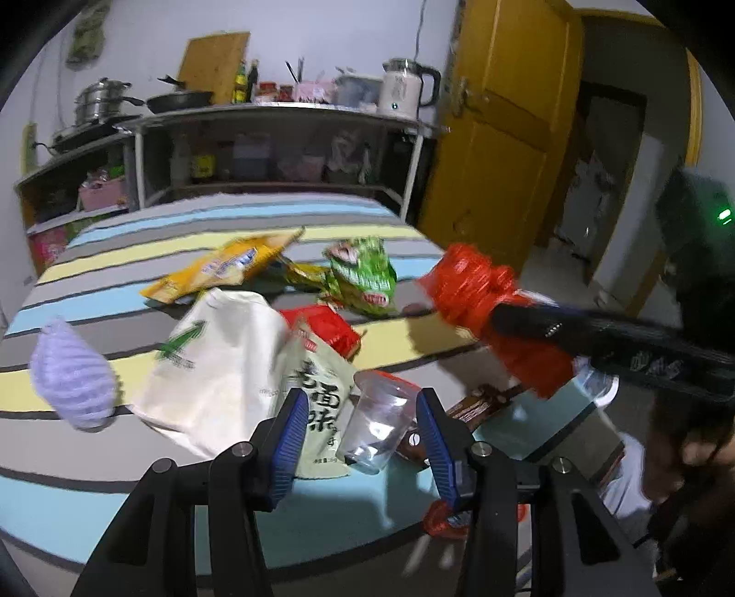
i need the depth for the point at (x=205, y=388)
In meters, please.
around 0.122 m

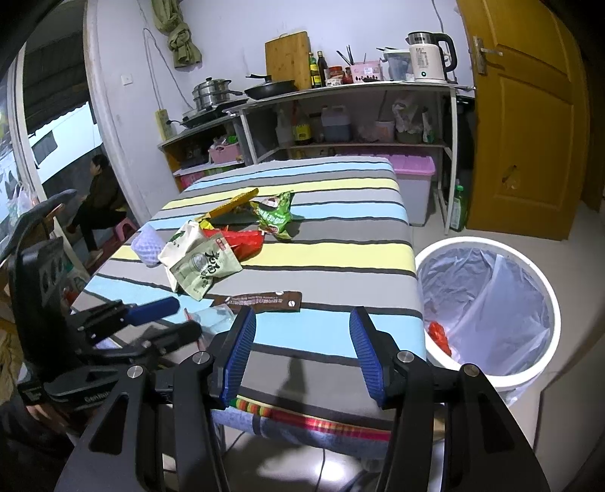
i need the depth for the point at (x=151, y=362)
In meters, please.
around 0.119 m

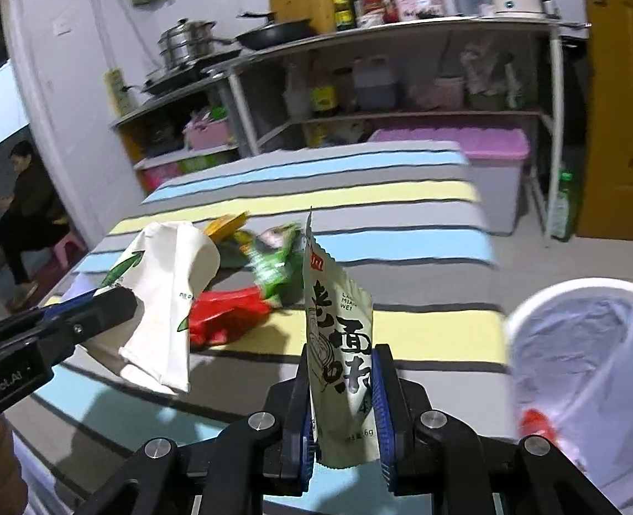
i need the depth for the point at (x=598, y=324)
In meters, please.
around 0.257 m

